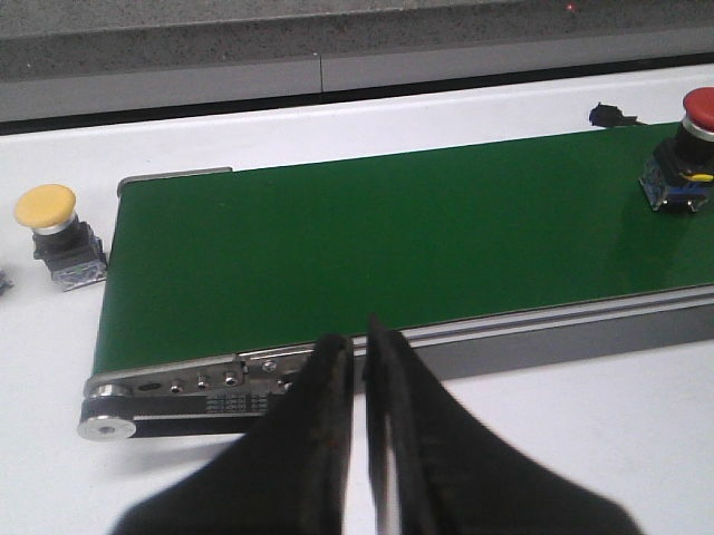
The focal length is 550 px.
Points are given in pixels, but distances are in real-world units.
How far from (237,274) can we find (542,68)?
424 millimetres

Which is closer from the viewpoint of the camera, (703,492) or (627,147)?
(703,492)

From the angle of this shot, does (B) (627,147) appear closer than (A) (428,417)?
No

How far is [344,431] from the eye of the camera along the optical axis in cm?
10.2

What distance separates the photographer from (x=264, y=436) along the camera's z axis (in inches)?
2.95

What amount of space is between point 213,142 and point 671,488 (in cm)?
44.7

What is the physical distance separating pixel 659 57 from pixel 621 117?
12.5cm

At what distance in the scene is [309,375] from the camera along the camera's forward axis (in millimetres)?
97

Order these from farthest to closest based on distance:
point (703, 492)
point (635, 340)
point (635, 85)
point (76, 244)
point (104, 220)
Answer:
point (635, 85) → point (104, 220) → point (76, 244) → point (635, 340) → point (703, 492)

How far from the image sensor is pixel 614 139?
41.6 cm

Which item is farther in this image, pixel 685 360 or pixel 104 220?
pixel 104 220

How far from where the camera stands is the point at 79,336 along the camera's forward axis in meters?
0.38

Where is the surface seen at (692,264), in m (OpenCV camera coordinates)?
(0.205, 0.013, 0.339)

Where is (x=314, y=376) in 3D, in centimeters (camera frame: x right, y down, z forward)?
(-0.8, 2.4, 9.7)

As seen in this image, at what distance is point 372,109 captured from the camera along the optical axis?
22.01 inches

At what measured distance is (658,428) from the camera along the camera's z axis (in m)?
0.34

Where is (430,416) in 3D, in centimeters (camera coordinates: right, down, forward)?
(1.1, 2.5, 8.0)

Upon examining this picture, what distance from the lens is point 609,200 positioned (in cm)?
37.5

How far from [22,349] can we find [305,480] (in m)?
0.39

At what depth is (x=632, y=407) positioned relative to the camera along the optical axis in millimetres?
350

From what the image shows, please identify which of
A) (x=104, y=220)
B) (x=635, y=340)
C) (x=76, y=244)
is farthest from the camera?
(x=104, y=220)

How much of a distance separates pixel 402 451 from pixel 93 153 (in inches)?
20.23
